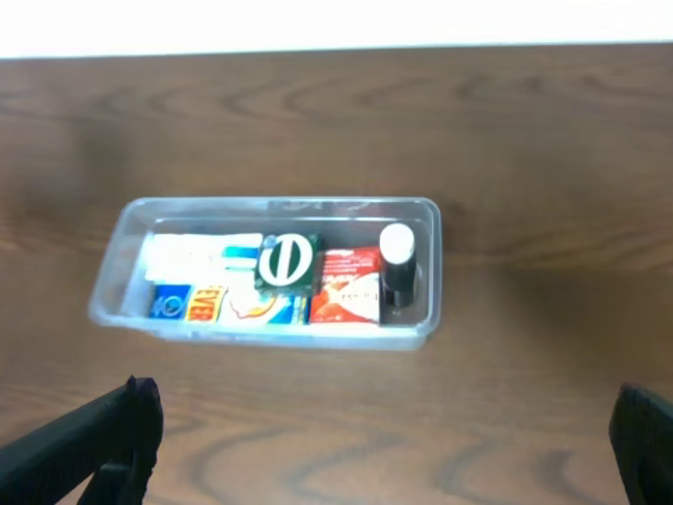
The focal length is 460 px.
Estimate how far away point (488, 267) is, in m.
0.503
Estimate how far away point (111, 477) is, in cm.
8.2
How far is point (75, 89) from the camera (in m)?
0.712
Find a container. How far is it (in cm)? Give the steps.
Location: (348, 219)
Opposite edges: (101, 266), (440, 274)
Apparent size = sqrt((440 - 101)**2 + (274 - 266)**2) = 339 px
True size ~ 32.6 cm
Depth = focal length * true size / apparent size = 460 * 32.6 / 339 = 44.2 cm
